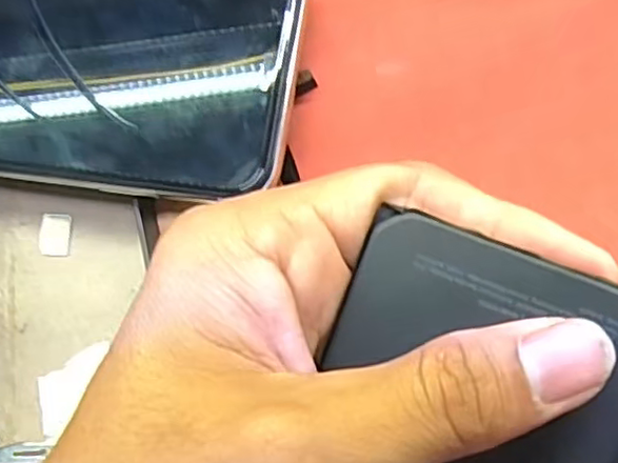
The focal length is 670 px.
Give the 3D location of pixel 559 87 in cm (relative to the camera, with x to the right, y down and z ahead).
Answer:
(7.1, -3.9, 18.8)

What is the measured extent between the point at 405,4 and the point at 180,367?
0.436 ft

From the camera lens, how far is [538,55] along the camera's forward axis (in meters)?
0.192

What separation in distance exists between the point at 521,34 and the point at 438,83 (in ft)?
0.089

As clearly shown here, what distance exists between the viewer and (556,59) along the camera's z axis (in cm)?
19.0

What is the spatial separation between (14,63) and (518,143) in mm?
138

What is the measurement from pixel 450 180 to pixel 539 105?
63 mm

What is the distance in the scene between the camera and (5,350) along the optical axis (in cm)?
21.0

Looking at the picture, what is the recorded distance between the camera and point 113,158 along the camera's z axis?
19.3 cm

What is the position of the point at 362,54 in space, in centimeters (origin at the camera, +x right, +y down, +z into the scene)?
(1.7, -4.9, 20.1)

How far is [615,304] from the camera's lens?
12.4 centimetres

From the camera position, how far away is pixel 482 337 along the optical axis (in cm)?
12.0

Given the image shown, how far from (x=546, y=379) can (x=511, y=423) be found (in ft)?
0.035

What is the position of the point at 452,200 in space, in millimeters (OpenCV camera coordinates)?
(31, -6, 139)

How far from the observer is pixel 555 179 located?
181 millimetres

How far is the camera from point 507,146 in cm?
18.6

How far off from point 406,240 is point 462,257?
12 mm

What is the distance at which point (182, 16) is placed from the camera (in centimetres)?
19.6
